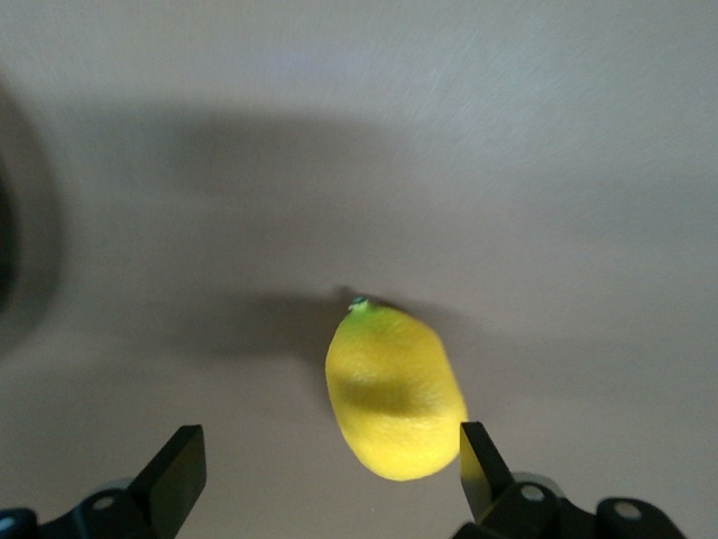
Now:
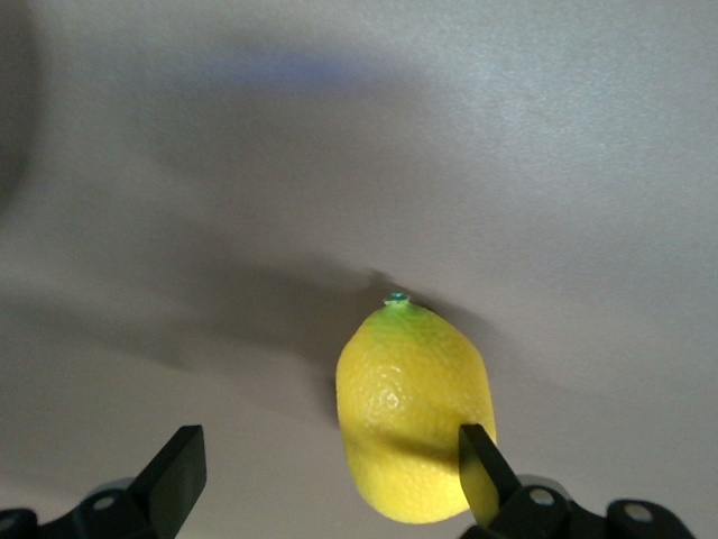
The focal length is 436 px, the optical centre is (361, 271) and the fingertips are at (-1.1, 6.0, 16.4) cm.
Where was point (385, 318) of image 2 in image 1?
[351, 319]
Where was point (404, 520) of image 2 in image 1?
[398, 478]
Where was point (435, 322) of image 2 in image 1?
[391, 315]
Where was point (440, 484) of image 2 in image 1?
[414, 439]
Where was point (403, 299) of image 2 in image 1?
[363, 301]
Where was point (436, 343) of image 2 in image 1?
[392, 330]
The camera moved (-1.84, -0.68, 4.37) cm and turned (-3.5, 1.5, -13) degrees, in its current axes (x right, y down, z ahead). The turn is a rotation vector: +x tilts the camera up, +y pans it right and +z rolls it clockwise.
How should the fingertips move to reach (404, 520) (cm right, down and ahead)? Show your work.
Same point in image 1: (398, 478)
Lens distortion: small
With the camera's turn undone = (398, 478) rotated by (3.5, -1.5, 13) degrees = (343, 448)
Disparity in y = 448 - 520 = -72 px
Pixels from centre = 448 - 271 = 177 px
Depth = (focal length × move down - pixels from centre × move ahead) / disparity = (436 × (-0.68) - 177 × 4.37) / (-72) = (-296.48 - 773.49) / (-72) = -1069.97 / (-72) = 14.9 cm
Right of the camera = (x - centre x) × depth / focal length = (404 - 361) × 14.9 / 436 = 1.5 cm
Down from the camera = (y - centre y) × depth / focal length = (520 - 271) × 14.9 / 436 = 8.5 cm
From the fingertips = (right, down, depth) - fingertips = (1.5, 8.5, 14.9) - (-1.1, 6.0, 16.4) = (2.6, 2.5, -1.5) cm
Would closing now pinch that exact spot? no
